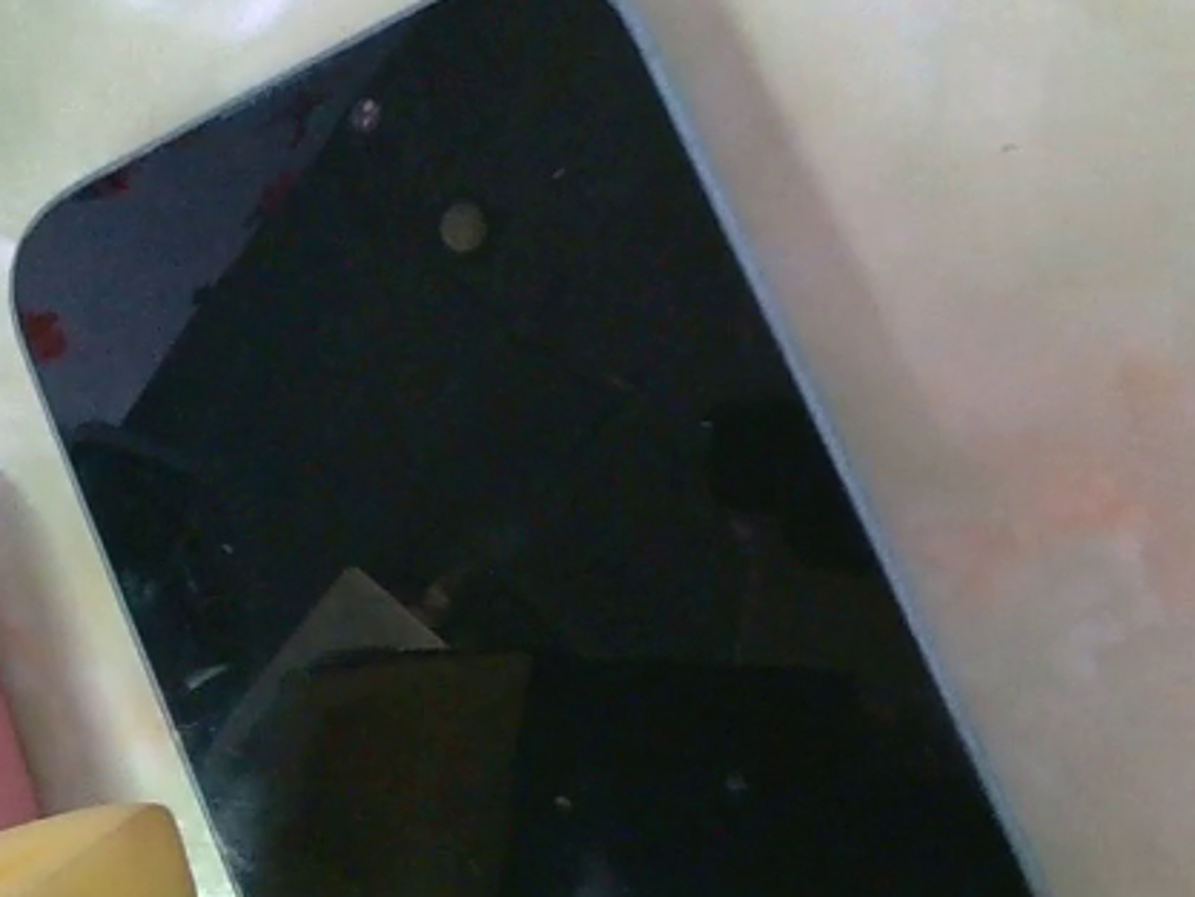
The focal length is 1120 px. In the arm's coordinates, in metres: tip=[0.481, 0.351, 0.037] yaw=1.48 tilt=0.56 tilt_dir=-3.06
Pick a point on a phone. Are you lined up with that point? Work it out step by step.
Phone: at (545, 583)
Going straight down, the gripper lands at: (753, 818)
Error right in the image ≈ -0.018 m
Error up in the image ≈ 0.022 m
Image right, in the arm's axes = (cos(yaw), sin(yaw)) = (cos(1.48), sin(1.48)) = (0.091, 0.996)
Image up, in the arm's axes = (-sin(yaw), cos(yaw)) = (-0.996, 0.091)
Move = error right × image right + error up × image up = -0.018 × (0.091, 0.996) + 0.022 × (-0.996, 0.091) = (-0.024, -0.016) m
Target = tip + move = (0.481, 0.351) + (-0.024, -0.016) = (0.457, 0.335) m
Length of the move = √((-0.024)² + (-0.016)²) = 0.029 m
Lined up (within 0.02 m)? 0.029 ≥ 0.02, so no
